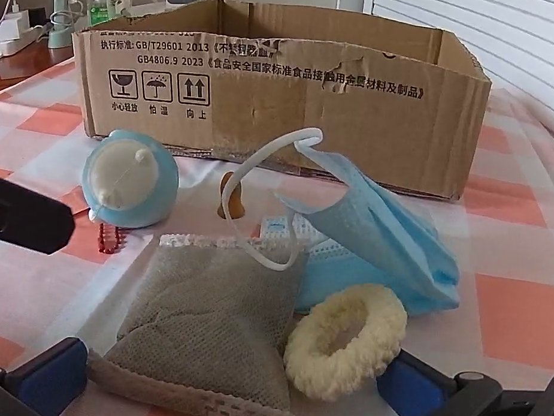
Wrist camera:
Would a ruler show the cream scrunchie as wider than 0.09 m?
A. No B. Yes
A. No
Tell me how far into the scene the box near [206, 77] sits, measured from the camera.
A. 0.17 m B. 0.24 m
B. 0.24 m
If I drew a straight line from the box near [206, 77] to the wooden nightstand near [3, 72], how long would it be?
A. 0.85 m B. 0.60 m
B. 0.60 m
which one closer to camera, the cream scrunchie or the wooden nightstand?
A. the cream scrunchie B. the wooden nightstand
A. the cream scrunchie
